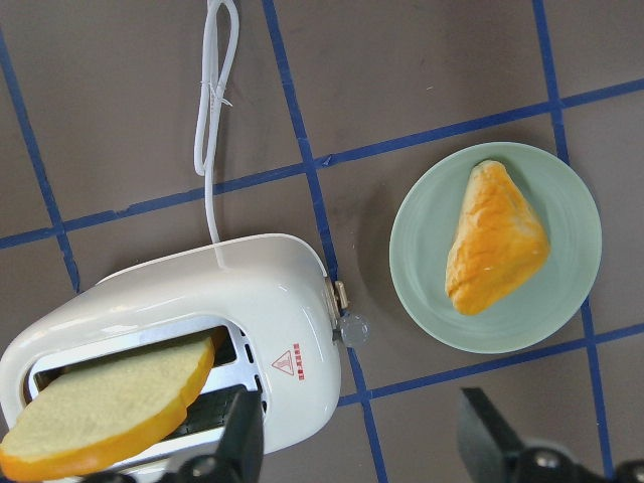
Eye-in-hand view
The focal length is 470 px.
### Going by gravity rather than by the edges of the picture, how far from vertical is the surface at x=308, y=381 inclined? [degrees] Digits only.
83

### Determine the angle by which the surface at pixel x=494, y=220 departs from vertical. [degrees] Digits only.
76

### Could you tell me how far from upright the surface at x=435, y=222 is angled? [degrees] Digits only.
84

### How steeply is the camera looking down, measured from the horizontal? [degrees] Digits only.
80

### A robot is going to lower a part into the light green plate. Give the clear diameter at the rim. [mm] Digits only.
193

